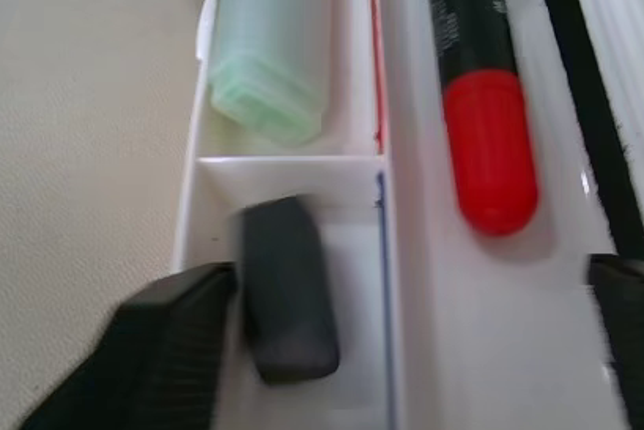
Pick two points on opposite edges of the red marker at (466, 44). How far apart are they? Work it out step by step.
Physical size: about 1.7 cm
Endpoints: (437, 49), (510, 38)
Size in the image = sqrt((510 - 437)^2 + (49 - 38)^2) = 74 px
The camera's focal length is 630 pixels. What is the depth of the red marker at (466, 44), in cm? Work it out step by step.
Distance = focal length * physical size / size in the image = 630 * 1.7 / 74 = 14.5 cm
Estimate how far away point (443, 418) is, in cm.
12.2
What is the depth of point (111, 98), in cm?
16.3
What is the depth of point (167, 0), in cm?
18.1
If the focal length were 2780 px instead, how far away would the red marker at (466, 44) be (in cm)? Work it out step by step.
Distance = focal length * physical size / size in the image = 2780 * 1.7 / 74 = 63.9 cm
